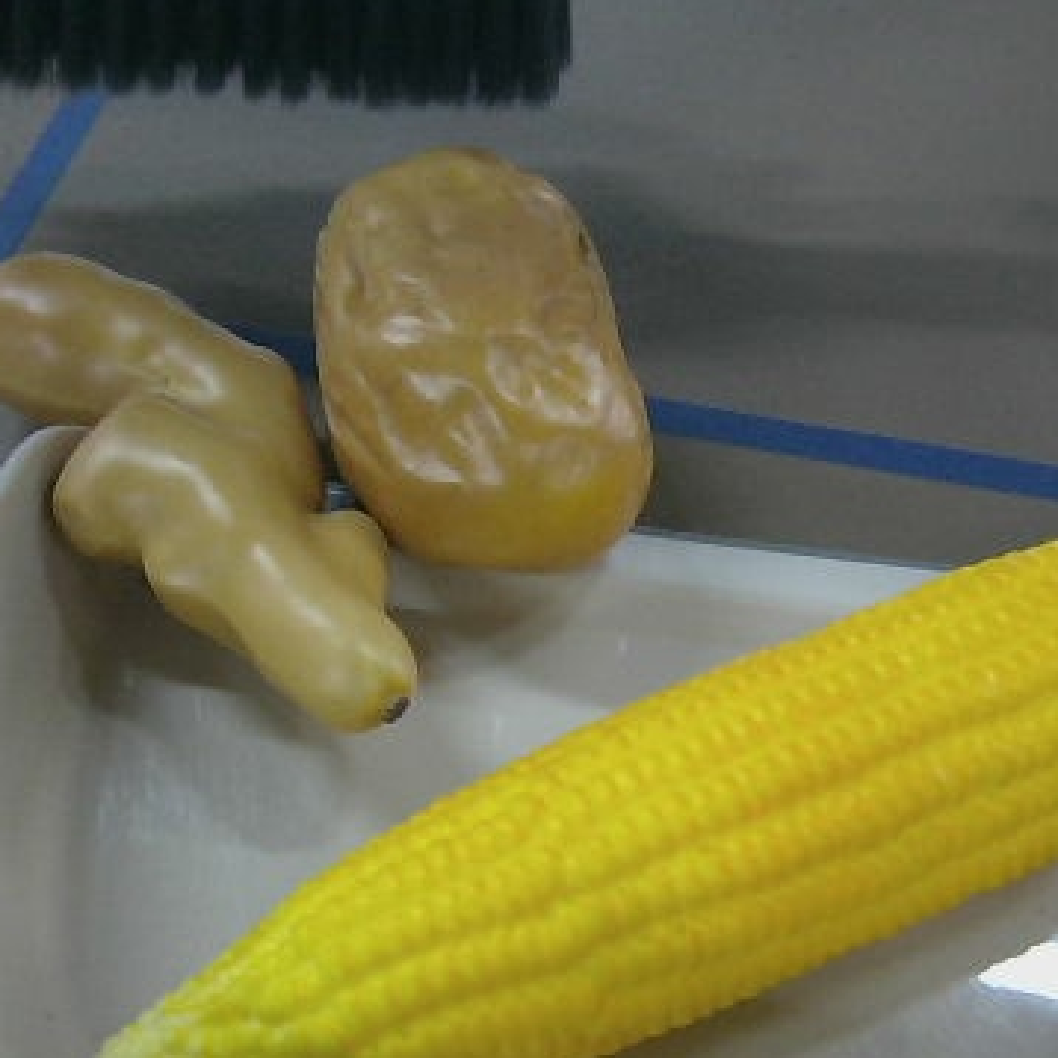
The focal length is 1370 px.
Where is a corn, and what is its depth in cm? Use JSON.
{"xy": [864, 772], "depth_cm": 19.4}
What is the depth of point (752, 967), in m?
0.194
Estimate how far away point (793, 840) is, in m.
0.191
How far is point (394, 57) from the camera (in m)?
0.276
